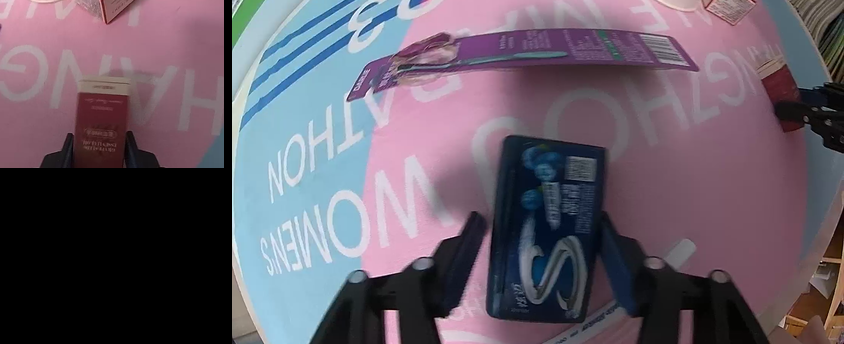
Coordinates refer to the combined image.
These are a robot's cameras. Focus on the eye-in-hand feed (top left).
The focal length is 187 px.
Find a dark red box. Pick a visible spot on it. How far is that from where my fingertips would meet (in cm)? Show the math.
Where the fingertips would meet: at (100, 143), depth ≈ 12.9 cm
Dark red box: at (101, 131), depth ≈ 10.0 cm
Ahead = object depth - fingertip depth = 10.0 - 12.9 = -2.9 cm
Right of the fingertips ≈ 0.0 cm
Down from the fingertips ≈ -1.5 cm
Straight-line distance = √(ahead² + right² + down²) = √((-2.9)² + 0.0² + (-1.5)²) = 3.3 cm
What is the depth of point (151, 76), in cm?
13.0
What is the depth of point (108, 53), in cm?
13.7
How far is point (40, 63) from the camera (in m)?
0.142
